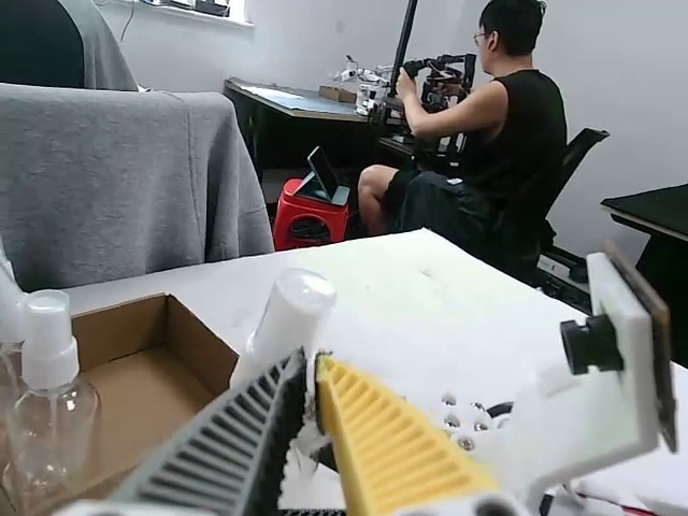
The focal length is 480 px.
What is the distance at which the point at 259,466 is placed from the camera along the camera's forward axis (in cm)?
8.9

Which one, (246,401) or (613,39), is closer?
(246,401)

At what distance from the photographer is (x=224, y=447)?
0.297 feet

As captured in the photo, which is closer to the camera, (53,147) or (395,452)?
(395,452)

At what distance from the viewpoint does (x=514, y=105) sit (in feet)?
4.474

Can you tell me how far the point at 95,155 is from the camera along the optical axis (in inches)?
18.51

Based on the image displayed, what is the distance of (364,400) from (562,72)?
2739 millimetres

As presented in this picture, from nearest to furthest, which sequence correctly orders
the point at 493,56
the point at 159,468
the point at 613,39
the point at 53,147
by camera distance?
the point at 159,468, the point at 53,147, the point at 493,56, the point at 613,39

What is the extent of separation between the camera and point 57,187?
461 millimetres

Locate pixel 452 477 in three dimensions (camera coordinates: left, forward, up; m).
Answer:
(-0.019, 0.087, -0.039)

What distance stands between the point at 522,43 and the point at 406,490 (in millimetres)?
1584

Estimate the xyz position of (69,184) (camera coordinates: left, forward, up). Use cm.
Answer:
(26.4, 46.6, 7.4)

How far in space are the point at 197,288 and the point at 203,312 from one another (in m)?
0.053

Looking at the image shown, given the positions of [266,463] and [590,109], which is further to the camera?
[590,109]

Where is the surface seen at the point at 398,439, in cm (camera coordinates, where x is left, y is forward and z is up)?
(-1.1, 9.7, -3.5)

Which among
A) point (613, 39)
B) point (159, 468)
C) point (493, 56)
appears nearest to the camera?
point (159, 468)

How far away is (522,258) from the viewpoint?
5.057ft

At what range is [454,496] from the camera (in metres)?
0.084

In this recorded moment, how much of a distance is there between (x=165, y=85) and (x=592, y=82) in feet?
6.558

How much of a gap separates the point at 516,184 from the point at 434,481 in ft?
4.821

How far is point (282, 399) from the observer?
0.105m

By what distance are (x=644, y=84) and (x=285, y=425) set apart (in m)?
2.584

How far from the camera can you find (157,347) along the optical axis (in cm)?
47.9
